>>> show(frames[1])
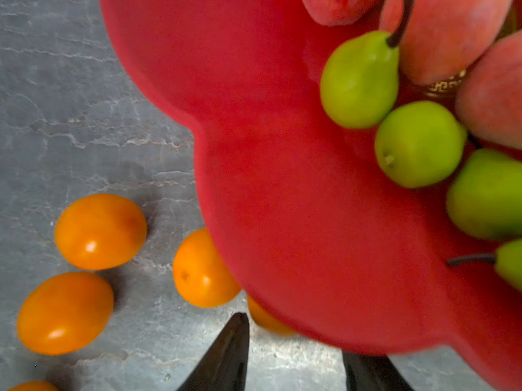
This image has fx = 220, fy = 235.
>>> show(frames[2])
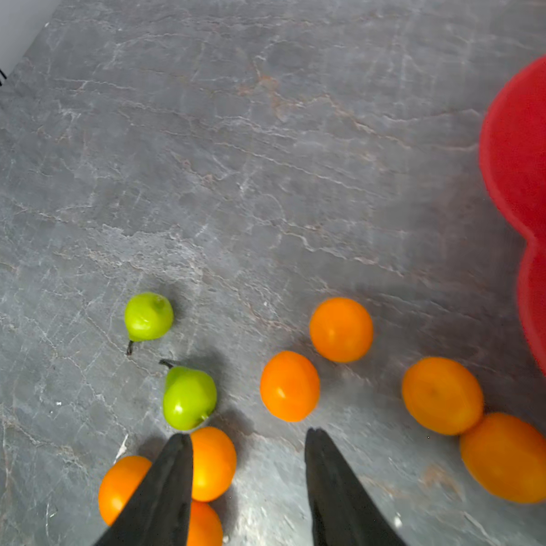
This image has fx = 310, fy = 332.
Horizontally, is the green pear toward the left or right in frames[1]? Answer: right
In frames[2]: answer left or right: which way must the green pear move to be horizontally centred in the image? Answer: right
